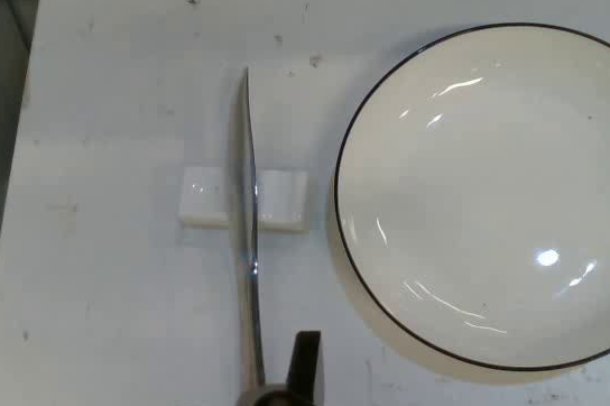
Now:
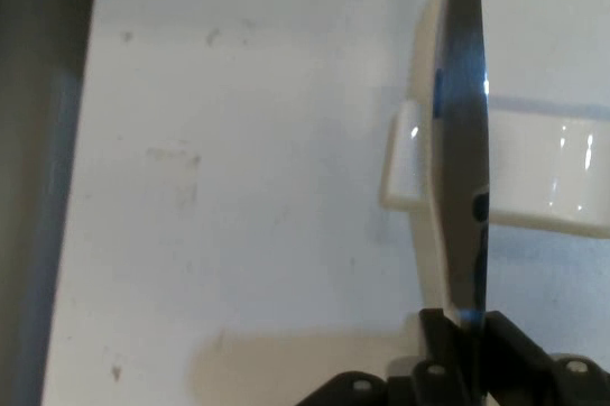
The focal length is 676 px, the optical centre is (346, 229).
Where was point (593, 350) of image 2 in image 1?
[290, 291]
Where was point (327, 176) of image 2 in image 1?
[150, 211]
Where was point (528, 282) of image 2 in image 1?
[259, 259]
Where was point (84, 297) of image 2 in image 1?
[7, 292]
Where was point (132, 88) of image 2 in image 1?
[38, 170]
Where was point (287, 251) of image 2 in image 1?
[127, 255]
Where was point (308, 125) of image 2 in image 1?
[139, 184]
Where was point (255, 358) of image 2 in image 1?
[108, 317]
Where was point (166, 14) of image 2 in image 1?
[59, 128]
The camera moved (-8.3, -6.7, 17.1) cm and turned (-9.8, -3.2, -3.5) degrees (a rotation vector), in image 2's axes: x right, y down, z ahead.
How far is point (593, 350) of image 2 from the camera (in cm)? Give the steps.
Same point in image 1: (290, 291)
Lens distortion: small
Without the rotation = (290, 291) rotated by (9.8, 3.2, 3.5) degrees = (328, 173)
Disparity in x = 328 - 593 = -265 px
Pixels from centre = 328 - 346 = -18 px
Depth = (focal length * move right - pixels from centre * move ahead) / disparity = (676 * (-8.3) - (-18) * 17.1) / (-265) = (-5610.8 - (-307.8)) / (-265) = -5303 / (-265) = 20.0 cm
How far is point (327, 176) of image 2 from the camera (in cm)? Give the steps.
Same point in image 1: (150, 211)
Lens distortion: small
Without the rotation = (150, 211) rotated by (9.8, 3.2, 3.5) degrees = (192, 84)
Disparity in x = 192 - 327 = -135 px
Pixels from centre = 192 - 346 = -154 px
Depth = (focal length * move right - pixels from centre * move ahead) / disparity = (676 * (-8.3) - (-154) * 17.1) / (-135) = (-5610.8 - (-2633.4)) / (-135) = -2977.4 / (-135) = 22.1 cm
